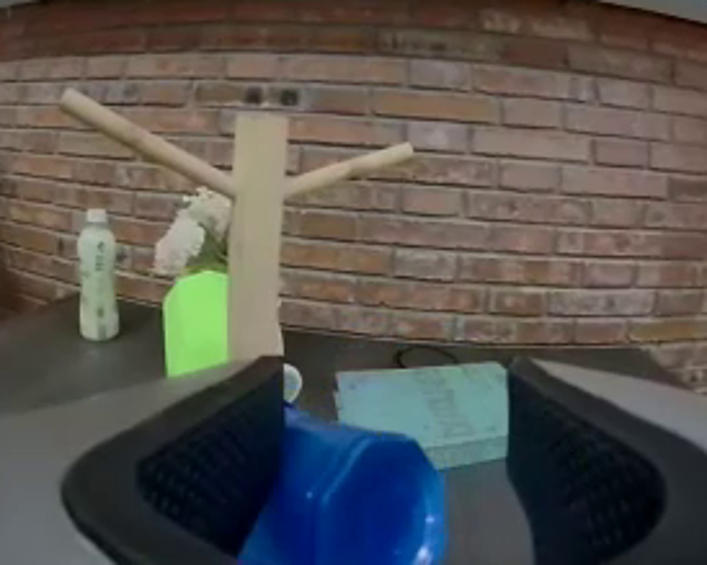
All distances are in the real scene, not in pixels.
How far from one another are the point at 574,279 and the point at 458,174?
308 millimetres

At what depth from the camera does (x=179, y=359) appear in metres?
0.201

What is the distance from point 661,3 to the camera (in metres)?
0.453

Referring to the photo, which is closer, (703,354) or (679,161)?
(679,161)

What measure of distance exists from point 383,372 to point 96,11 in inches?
38.38

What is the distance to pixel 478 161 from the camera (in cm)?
65.6

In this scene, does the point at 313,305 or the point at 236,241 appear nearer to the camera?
the point at 236,241

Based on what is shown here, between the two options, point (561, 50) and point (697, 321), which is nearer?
point (561, 50)

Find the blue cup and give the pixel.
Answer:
[344, 512]

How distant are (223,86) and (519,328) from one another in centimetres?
75.2

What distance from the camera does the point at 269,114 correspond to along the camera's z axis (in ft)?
2.241

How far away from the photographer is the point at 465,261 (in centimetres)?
70.9

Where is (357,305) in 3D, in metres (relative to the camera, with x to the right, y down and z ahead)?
(0.007, 0.045, 0.759)

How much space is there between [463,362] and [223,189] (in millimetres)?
618

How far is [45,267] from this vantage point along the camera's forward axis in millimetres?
851

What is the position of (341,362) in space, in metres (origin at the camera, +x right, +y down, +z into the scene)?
(-0.020, 0.135, 0.672)

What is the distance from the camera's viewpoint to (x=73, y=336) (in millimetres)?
627

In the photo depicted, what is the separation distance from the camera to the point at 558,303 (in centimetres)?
70.9
